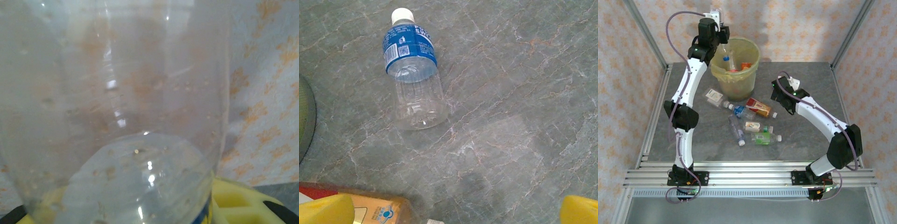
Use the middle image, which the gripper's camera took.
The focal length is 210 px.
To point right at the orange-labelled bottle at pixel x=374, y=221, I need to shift 8 cm left and 9 cm down.
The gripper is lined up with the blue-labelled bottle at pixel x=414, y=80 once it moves 5 cm left and 2 cm up.
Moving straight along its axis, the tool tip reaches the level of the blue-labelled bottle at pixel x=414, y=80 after 16 cm.
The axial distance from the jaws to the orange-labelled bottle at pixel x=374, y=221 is 7 cm.
